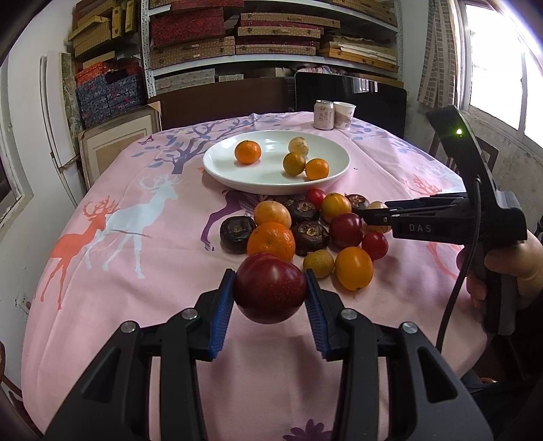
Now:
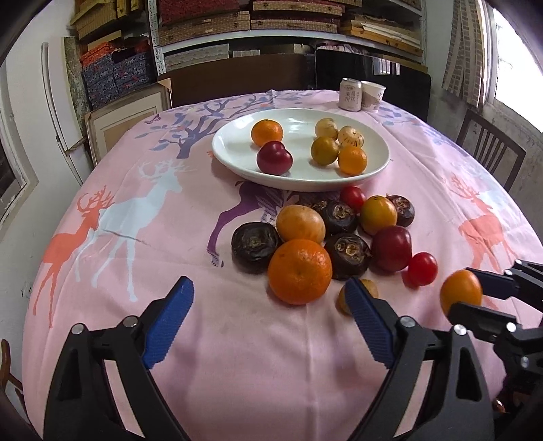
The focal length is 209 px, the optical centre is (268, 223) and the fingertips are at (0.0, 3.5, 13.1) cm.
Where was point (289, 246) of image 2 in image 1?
[261, 226]
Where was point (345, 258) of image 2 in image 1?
[306, 237]
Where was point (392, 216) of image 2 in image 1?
[346, 207]
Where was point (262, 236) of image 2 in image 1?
[243, 224]
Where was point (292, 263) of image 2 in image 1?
[264, 237]
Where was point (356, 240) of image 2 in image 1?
[315, 225]
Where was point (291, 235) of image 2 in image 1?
[263, 220]
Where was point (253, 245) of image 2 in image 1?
[236, 231]
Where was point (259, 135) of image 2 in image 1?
[241, 153]
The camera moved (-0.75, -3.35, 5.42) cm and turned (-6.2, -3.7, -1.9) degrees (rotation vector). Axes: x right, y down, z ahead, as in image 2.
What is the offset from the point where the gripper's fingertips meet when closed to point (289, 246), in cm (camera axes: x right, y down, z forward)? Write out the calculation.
Same point in image 1: (261, 226)
Lens distortion: small
Corrected for the turn = (261, 226) rotated by (6.2, 3.7, 1.9) degrees = (275, 203)
Shift in y = 203 − 246 = -43 px
Pixels from centre = 203 − 223 = -20 px
Depth = (focal length × move down − pixels from centre × move ahead) / shift = (209 × (-3.35) − (-20) × 5.42) / (-43) = (-700.15 − (-108.4)) / (-43) = -591.75 / (-43) = 13.8 cm
Right of the camera = (x − centre x) × depth / focal length = (289 − 268) × 13.8 / 209 = 1.4 cm
Down from the camera = (y − centre y) × depth / focal length = (246 − 223) × 13.8 / 209 = 1.5 cm
From the fingertips = (right, down, depth) − fingertips = (1.4, 1.5, 13.8) − (0.0, 3.5, 13.1) = (1.4, -2.0, 0.7) cm
Between the fingers? maybe
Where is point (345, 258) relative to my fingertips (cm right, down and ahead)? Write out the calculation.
Same point in image 1: (306, 237)
Lens distortion: small
Corrected for the turn = (306, 237) rotated by (6.2, 3.7, 1.9) degrees = (320, 216)
Shift in y = 216 − 258 = -42 px
Pixels from centre = 216 − 223 = -7 px
Depth = (focal length × move down − pixels from centre × move ahead) / shift = (209 × (-3.35) − (-7) × 5.42) / (-42) = (-700.15 − (-37.94)) / (-42) = -662.21 / (-42) = 15.8 cm
Right of the camera ≈ 6.1 cm
Down from the camera ≈ 2.8 cm
From the fingertips = (right, down, depth) − fingertips = (6.1, 2.8, 15.8) − (0.0, 3.5, 13.1) = (6.1, -0.7, 2.7) cm
Between the fingers? no
